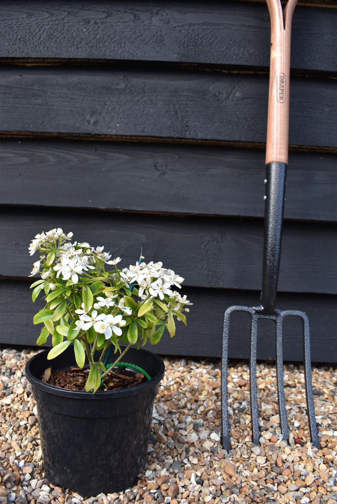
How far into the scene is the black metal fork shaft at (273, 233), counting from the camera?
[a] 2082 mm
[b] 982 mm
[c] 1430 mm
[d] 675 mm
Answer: [b] 982 mm
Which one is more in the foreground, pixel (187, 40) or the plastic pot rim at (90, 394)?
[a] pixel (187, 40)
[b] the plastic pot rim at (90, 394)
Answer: [b] the plastic pot rim at (90, 394)
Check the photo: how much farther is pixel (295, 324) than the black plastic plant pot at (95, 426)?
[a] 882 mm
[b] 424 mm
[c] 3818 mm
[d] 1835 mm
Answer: [b] 424 mm
